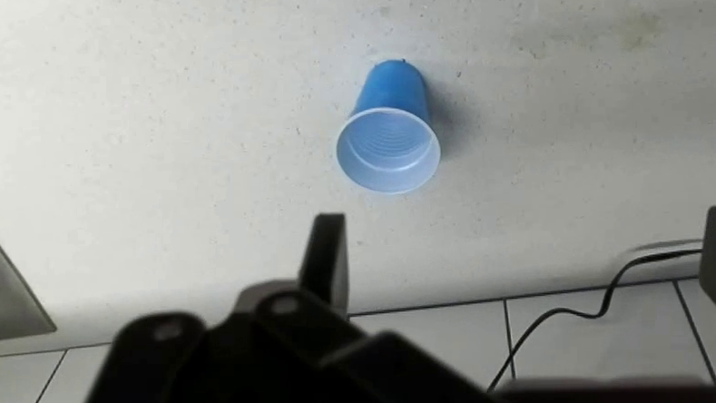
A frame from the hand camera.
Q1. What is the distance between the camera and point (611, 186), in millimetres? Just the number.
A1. 691

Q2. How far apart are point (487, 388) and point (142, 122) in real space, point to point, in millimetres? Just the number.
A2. 467

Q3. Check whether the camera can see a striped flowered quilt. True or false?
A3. false

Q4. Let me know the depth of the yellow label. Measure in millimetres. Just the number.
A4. yellow label not found

